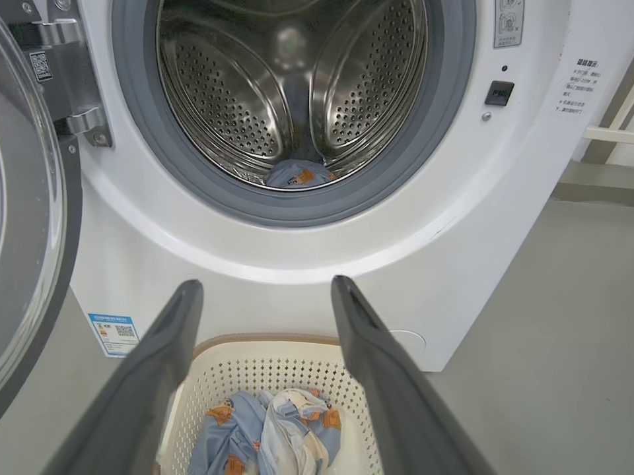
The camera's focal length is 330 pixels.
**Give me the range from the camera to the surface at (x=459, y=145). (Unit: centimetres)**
35.3 cm, roughly.

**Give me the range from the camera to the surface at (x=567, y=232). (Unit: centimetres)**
106.3 cm, roughly.

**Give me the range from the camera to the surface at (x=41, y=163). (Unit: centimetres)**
17.5 cm, roughly.

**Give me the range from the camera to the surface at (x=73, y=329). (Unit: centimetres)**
55.6 cm, roughly.

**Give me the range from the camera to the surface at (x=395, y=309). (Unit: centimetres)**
47.5 cm, roughly.

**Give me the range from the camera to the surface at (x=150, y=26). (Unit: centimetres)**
26.0 cm, roughly.

